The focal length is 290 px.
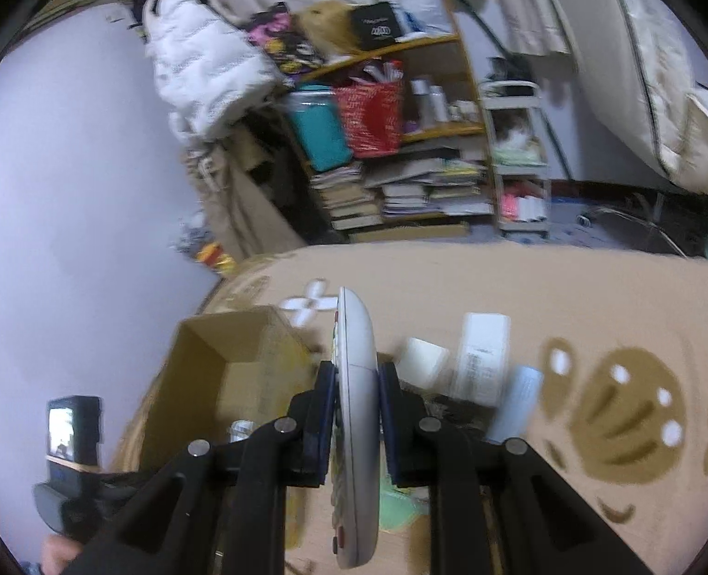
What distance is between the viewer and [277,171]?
3.708 ft

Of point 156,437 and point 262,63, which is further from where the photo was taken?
point 262,63

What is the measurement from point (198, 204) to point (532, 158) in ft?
4.581

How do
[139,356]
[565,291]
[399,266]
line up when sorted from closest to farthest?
[565,291] < [399,266] < [139,356]

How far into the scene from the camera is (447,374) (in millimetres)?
278

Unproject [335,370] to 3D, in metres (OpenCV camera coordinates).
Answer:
(-0.007, 0.033, 0.113)

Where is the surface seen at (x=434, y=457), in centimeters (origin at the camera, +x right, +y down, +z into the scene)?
(2.2, 4.5, 6.4)

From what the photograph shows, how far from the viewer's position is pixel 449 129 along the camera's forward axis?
0.802 meters

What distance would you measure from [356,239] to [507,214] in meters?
0.641

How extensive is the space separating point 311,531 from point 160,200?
1.323m

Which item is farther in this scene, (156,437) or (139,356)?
(139,356)

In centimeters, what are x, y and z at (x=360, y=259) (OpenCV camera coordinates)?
(1.0, -4.5, 46.6)

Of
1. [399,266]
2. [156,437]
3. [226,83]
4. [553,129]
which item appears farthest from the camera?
[553,129]

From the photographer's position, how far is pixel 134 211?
923 millimetres

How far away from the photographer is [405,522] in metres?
0.186

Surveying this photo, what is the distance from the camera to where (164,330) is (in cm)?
108.7

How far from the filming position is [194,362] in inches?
12.29

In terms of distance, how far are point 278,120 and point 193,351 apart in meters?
1.050

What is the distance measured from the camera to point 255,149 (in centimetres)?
98.3

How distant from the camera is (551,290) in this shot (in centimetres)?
29.6

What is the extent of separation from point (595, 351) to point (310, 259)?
18.47 inches

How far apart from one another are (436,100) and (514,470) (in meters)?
1.045

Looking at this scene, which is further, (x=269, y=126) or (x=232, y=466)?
(x=269, y=126)
